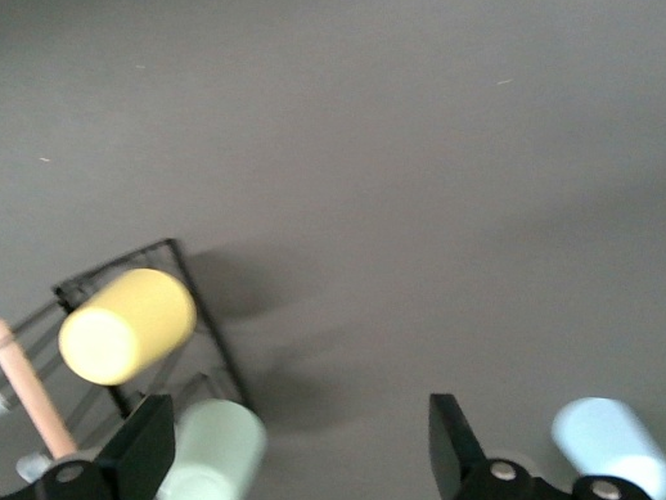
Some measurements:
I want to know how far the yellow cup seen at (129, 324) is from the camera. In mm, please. 347
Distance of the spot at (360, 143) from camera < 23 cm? no
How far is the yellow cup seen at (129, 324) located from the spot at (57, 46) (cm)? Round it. 27
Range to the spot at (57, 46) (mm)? 437
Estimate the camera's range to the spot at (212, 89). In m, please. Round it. 0.45
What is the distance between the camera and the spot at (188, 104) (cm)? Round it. 45
